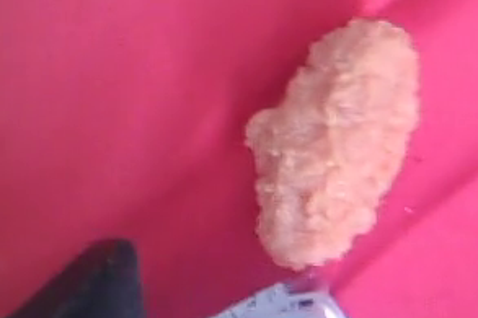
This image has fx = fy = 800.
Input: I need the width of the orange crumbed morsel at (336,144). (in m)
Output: 0.042
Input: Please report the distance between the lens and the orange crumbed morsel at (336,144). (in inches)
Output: 8.4
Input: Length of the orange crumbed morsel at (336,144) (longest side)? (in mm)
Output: 72
